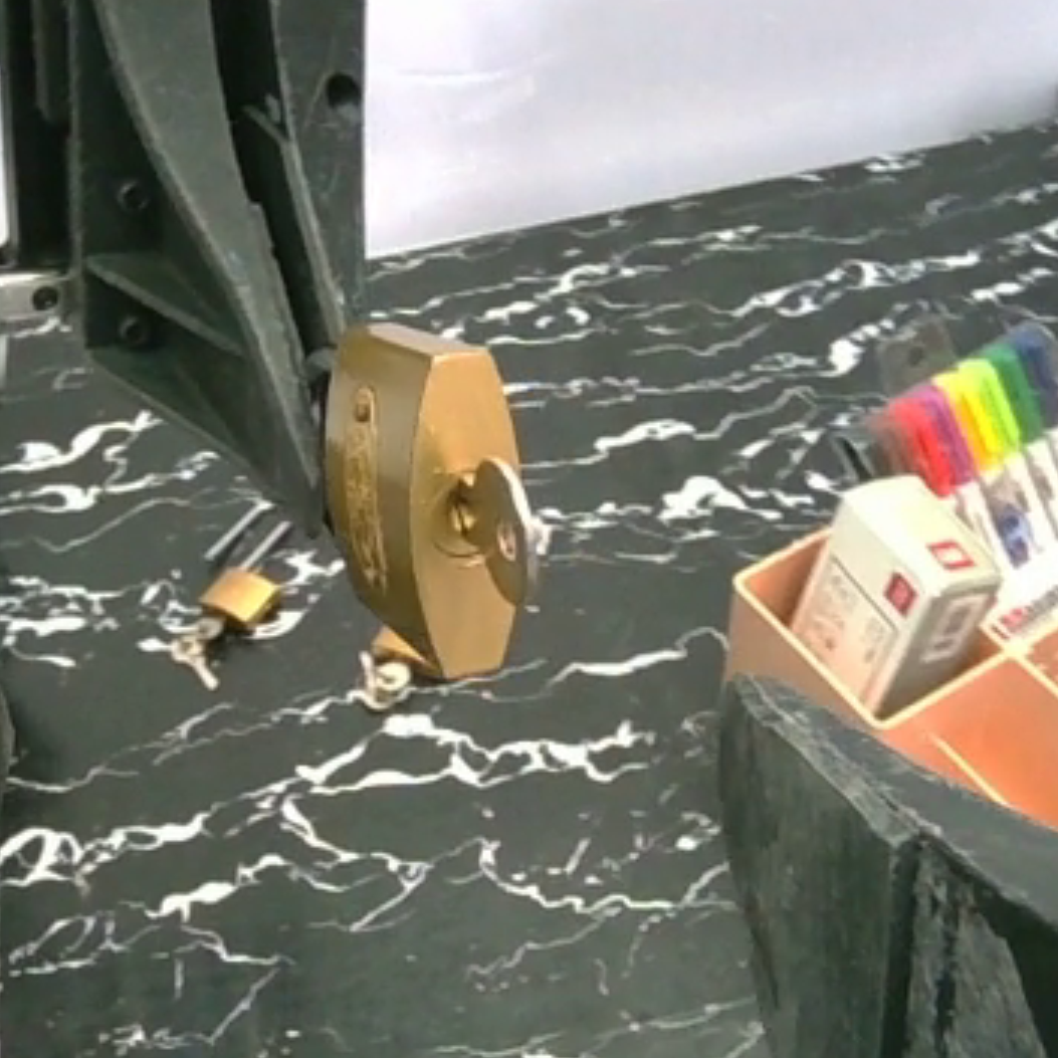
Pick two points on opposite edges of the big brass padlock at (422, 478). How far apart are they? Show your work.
Actual size ≈ 5.4 cm
Edges: (390, 324), (464, 675)
Size in pixels = √((464 − 390)² + (675 − 324)²) = 359 px
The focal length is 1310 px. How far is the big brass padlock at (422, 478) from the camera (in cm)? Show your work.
Distance = focal length × actual size ÷ size in pixels = 1310 × 5.4 ÷ 359 = 19.7 cm
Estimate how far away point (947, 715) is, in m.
0.474
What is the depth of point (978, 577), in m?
0.444
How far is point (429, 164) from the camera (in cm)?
84.4
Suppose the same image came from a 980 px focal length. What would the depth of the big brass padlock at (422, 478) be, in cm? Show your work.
Distance = focal length × actual size ÷ size in pixels = 980 × 5.4 ÷ 359 = 14.7 cm
